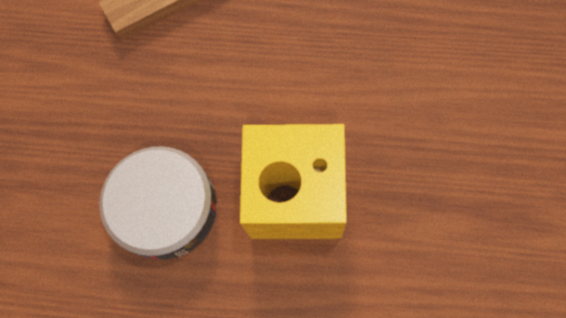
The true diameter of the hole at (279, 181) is 3 cm.
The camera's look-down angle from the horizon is 72°.
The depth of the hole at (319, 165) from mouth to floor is 2 cm.
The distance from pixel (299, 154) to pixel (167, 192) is 11 cm.
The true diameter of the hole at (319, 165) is 1 cm.
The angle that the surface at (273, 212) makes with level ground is 0°.
